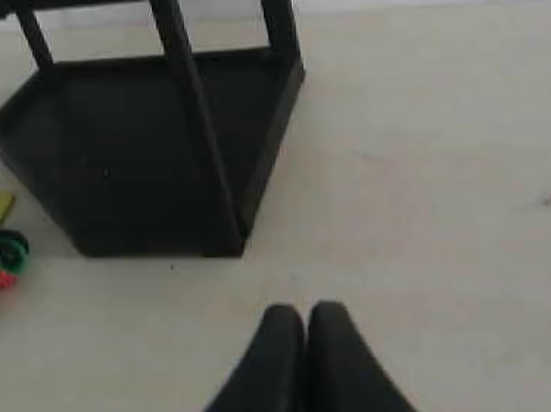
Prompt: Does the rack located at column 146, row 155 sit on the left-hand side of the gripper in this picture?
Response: Yes.

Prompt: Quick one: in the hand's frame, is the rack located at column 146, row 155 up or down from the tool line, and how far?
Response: Shift 0.102 meters down.

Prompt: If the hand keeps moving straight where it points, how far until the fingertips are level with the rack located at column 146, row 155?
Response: I'd say 0.382 meters.

